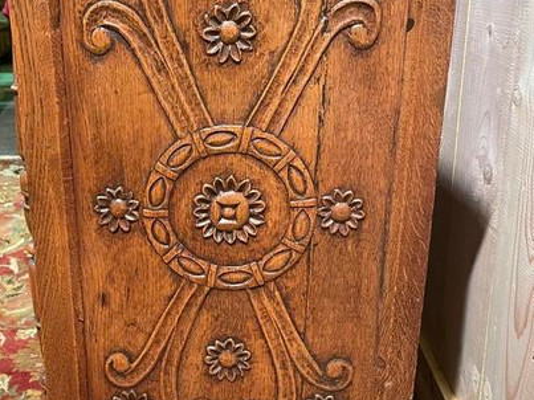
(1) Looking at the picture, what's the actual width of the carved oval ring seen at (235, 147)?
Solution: 0.7 ft
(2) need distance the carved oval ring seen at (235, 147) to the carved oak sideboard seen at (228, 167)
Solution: 0.1 ft
